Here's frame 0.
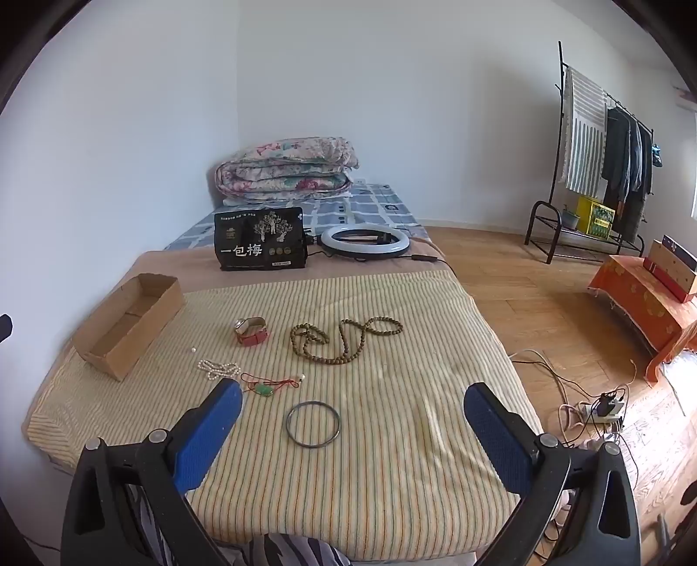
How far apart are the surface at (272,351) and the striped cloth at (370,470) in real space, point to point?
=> about 24.6 centimeters
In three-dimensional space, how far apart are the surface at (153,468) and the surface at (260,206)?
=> about 138.2 centimeters
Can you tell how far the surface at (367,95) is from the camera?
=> about 135.4 centimeters
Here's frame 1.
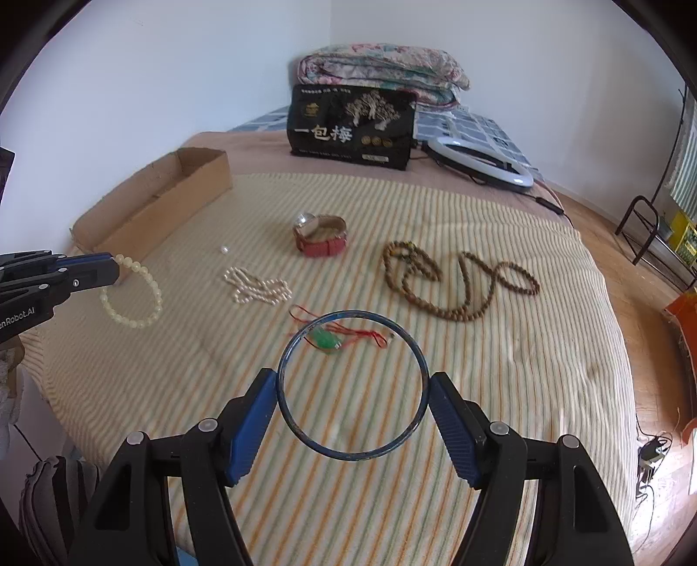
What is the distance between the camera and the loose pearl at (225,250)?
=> about 28.0 centimeters
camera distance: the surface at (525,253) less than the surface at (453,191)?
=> yep
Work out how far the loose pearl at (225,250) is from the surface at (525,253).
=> about 38.0 centimeters
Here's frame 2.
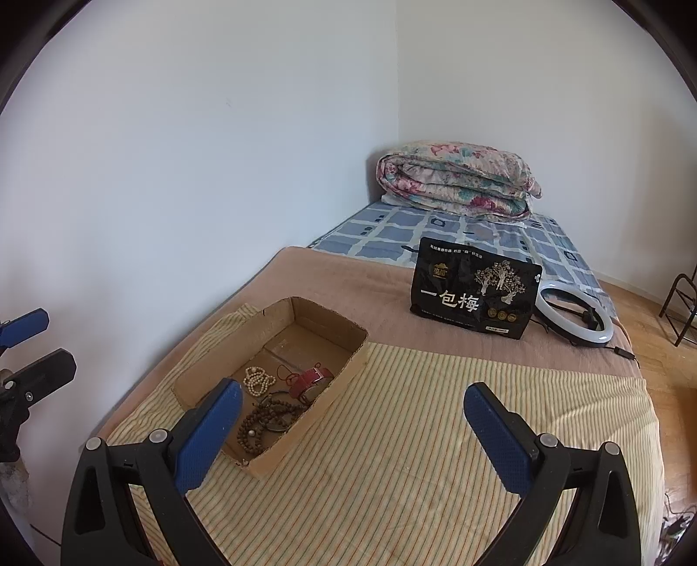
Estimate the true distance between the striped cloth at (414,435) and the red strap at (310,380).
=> about 15.4 centimeters
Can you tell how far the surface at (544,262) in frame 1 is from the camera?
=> about 29.2 centimeters
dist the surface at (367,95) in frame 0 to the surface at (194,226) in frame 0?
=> about 133.1 centimeters
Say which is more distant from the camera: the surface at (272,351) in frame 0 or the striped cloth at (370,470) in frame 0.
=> the surface at (272,351) in frame 0
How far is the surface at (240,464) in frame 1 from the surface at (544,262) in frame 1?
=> about 38.7 centimeters
